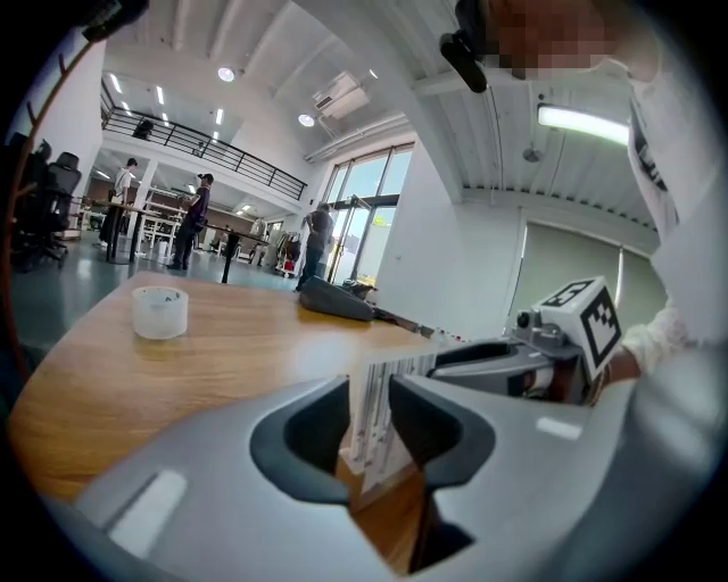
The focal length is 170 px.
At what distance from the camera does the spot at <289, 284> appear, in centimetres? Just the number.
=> 374.5
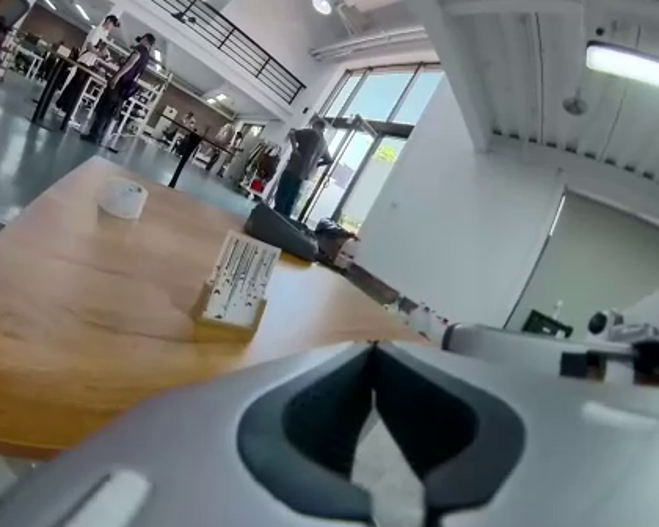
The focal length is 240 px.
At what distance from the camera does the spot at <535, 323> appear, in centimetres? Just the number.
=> 180.6
